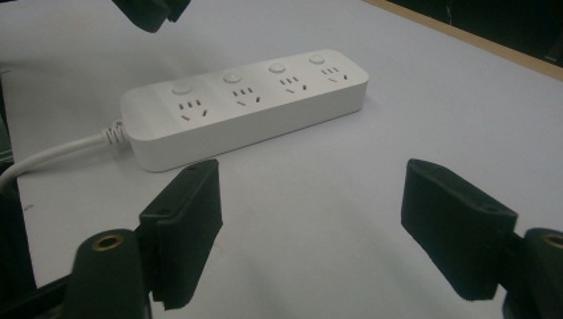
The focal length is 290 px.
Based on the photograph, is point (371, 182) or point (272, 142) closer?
point (371, 182)

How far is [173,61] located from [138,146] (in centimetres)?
16.5

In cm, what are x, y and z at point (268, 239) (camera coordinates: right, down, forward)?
(-0.7, 4.9, 17.6)

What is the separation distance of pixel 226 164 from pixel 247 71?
3.53 inches

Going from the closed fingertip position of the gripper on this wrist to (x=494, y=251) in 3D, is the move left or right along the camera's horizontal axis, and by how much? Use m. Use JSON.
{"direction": "right", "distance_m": 0.043}

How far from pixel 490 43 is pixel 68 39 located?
1.915 feet

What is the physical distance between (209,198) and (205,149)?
0.132 metres

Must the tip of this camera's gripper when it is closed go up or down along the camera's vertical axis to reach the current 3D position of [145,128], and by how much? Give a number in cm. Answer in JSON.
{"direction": "up", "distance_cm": 2.7}

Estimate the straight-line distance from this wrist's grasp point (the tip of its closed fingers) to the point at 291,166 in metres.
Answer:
0.107

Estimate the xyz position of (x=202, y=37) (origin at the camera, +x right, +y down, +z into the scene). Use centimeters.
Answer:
(-10.0, -15.4, 36.6)

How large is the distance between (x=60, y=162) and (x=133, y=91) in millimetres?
74

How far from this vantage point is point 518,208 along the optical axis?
8.01 inches

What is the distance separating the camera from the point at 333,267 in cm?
16.6

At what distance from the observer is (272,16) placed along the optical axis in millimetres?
429

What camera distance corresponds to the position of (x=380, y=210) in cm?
19.5

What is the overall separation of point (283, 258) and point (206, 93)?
137 millimetres

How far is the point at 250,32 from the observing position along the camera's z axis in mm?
385

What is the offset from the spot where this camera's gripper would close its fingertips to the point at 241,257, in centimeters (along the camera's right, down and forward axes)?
(-3.2, 5.0, 5.5)

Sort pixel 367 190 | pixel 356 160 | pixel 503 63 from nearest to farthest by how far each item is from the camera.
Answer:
pixel 367 190, pixel 356 160, pixel 503 63

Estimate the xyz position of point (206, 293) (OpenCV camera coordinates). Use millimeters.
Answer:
(-40, 71, 152)

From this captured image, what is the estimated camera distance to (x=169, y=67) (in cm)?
31.2

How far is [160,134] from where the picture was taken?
191mm

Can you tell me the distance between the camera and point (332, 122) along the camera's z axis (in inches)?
10.19

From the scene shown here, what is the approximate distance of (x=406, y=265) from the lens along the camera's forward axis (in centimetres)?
16.9

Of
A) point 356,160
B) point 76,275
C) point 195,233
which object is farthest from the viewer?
point 356,160

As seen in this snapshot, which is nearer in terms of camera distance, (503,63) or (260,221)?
(260,221)
